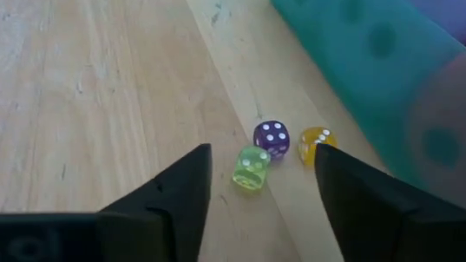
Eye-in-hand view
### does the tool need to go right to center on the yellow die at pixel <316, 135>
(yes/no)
yes

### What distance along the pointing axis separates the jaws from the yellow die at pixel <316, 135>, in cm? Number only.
2.5

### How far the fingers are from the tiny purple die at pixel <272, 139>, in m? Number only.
0.020

